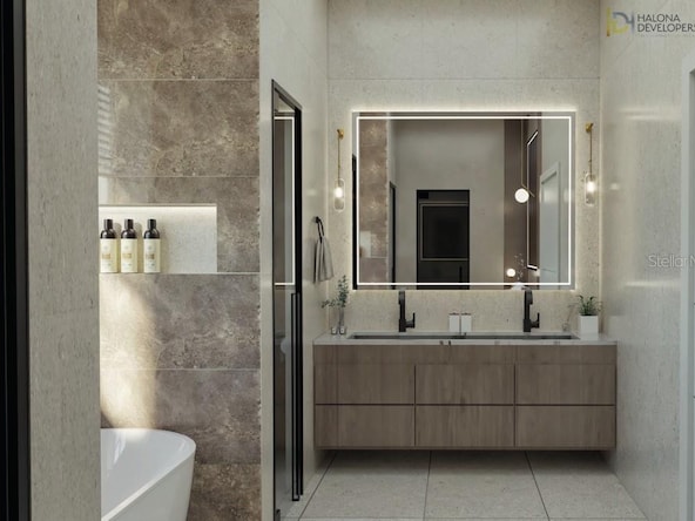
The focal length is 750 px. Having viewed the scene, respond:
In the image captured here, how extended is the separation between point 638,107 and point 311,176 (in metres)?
1.77

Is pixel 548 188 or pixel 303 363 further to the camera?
pixel 548 188

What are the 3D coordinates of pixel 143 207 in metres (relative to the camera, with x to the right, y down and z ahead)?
(-0.86, -0.23, 3.17)

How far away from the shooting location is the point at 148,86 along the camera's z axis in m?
3.06

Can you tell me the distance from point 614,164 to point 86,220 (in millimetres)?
3796

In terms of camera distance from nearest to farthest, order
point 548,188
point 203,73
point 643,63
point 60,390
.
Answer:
point 60,390
point 203,73
point 643,63
point 548,188

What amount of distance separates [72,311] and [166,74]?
2162 mm

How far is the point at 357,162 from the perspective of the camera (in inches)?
195

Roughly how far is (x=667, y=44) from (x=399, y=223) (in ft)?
6.93

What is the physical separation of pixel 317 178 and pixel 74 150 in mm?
3423

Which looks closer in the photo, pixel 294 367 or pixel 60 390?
pixel 60 390

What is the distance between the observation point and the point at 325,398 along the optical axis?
4.43 m

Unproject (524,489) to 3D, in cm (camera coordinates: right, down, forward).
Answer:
(98, 128, 418)

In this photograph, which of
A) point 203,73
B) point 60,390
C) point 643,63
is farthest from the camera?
point 643,63

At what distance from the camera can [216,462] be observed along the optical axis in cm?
307

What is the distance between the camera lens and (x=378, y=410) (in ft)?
14.5

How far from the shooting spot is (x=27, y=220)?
97 cm

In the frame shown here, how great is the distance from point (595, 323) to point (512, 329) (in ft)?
1.82

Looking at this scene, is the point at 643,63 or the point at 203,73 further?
the point at 643,63

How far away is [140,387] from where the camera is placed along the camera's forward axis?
3.10 metres

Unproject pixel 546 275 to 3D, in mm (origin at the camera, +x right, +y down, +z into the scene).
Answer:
(1291, 95, 4869)

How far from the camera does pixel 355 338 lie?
4797mm

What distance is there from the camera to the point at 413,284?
497 cm
